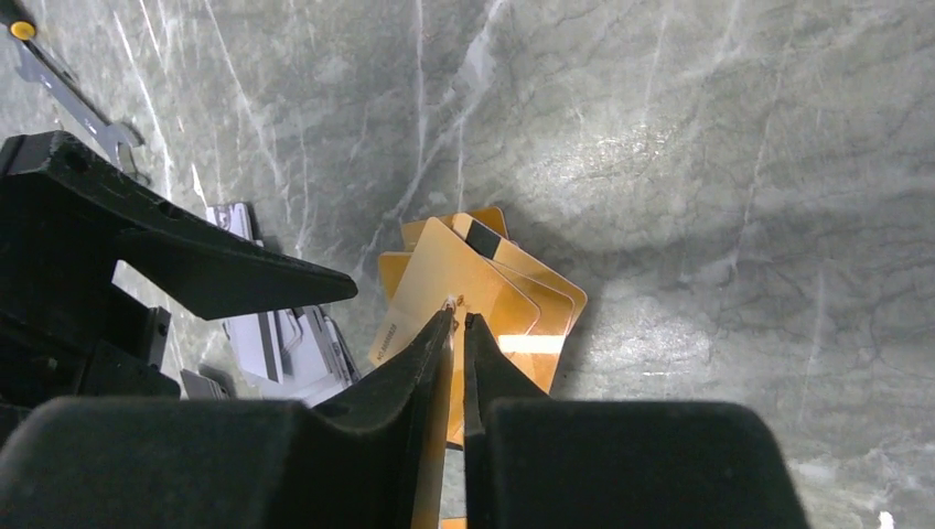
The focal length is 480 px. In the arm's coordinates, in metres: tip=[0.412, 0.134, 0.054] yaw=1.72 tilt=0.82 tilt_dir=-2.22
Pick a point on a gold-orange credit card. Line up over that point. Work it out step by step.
Gold-orange credit card: at (497, 250)
Going straight down, the gripper lands at: (500, 298)
Error right in the picture ≈ -0.003 m
Error up in the picture ≈ 0.017 m
Picture right, in the arm's axes = (cos(yaw), sin(yaw)) = (cos(1.72), sin(1.72)) = (-0.149, 0.989)
Picture up, in the arm's axes = (-sin(yaw), cos(yaw)) = (-0.989, -0.149)
Move = error right × picture right + error up × picture up = -0.003 × (-0.149, 0.989) + 0.017 × (-0.989, -0.149) = (-0.016, -0.005) m
Target = tip + move = (0.412, 0.134) + (-0.016, -0.005) = (0.396, 0.129) m
Distance to move = √((-0.016)² + (-0.005)²) = 0.017 m
Lined up already (within 0.02 m)? 0.017 < 0.02, so yes
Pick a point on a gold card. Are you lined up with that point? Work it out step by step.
Gold card: at (489, 215)
Going straight down, the gripper lands at: (500, 298)
Error right in the picture ≈ -0.017 m
Error up in the picture ≈ 0.025 m
Picture right, in the arm's axes = (cos(yaw), sin(yaw)) = (cos(1.72), sin(1.72)) = (-0.149, 0.989)
Picture up, in the arm's axes = (-sin(yaw), cos(yaw)) = (-0.989, -0.149)
Move = error right × picture right + error up × picture up = -0.017 × (-0.149, 0.989) + 0.025 × (-0.989, -0.149) = (-0.022, -0.021) m
Target = tip + move = (0.412, 0.134) + (-0.022, -0.021) = (0.390, 0.113) m
Distance to move = √((-0.022)² + (-0.021)²) = 0.030 m
Lined up (within 0.02 m)? 0.030 ≥ 0.02, so no
